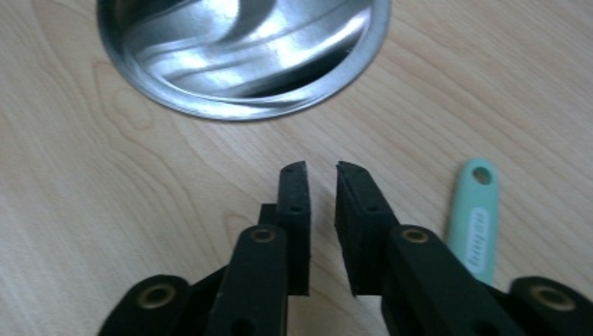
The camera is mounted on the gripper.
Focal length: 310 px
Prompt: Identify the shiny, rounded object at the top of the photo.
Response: It looks like a metal bowl or dish.

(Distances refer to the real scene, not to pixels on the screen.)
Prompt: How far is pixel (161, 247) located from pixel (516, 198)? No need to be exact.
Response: Roughly 146 millimetres.

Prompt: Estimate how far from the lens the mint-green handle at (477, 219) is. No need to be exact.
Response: Depth: 114 millimetres.

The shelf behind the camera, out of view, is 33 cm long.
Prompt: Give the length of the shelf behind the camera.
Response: The shelf is 33 cm long.

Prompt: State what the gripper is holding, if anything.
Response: The gripper isn't holding anything; there is nothing between its jaws.

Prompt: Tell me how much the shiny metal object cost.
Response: I can't tell its price from the photo.

